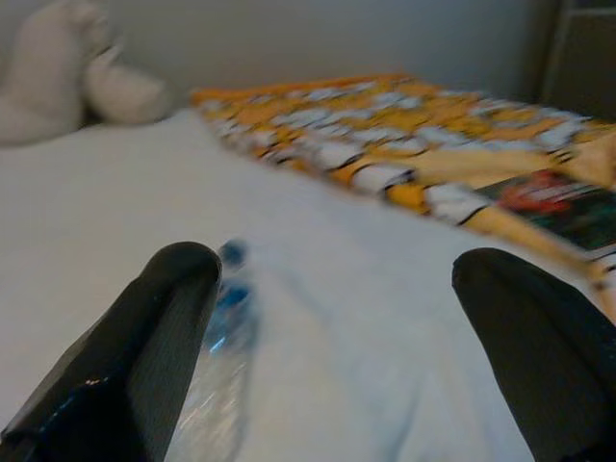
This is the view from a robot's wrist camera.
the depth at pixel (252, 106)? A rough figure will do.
Maybe 1089 mm.

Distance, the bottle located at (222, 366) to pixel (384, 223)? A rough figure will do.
About 289 mm.

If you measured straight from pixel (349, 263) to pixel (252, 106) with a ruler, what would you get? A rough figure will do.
Around 771 mm.

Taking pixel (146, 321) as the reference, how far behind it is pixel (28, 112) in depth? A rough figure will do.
About 855 mm.

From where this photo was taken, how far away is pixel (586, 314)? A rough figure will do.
Estimated at 69 mm.

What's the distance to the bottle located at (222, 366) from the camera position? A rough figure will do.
325 mm from the camera.

